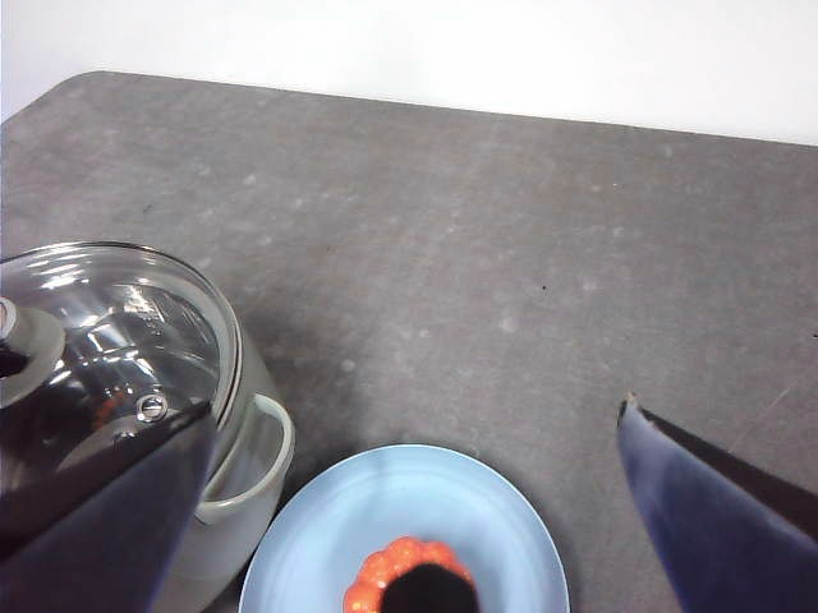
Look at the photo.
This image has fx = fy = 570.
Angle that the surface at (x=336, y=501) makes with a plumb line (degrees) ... 57
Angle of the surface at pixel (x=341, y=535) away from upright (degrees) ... 78
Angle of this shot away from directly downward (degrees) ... 41
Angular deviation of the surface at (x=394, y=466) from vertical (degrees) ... 44
